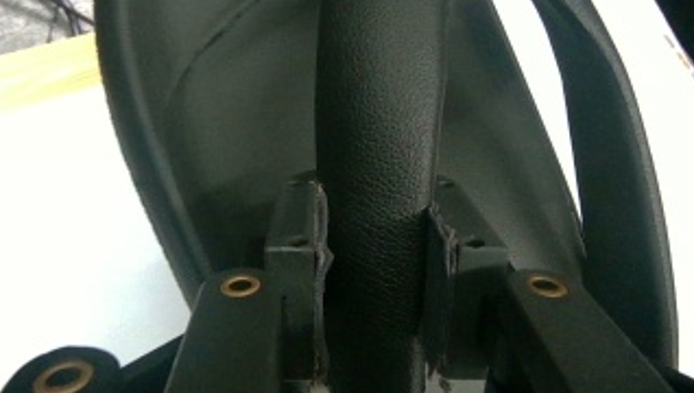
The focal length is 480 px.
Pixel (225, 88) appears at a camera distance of 126 millimeters.
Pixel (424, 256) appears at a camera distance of 91 millimeters.
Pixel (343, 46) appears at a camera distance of 89 millimeters.
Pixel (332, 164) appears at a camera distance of 90 millimeters.
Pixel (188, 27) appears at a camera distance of 122 millimeters.
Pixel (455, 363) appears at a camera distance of 82 millimeters.
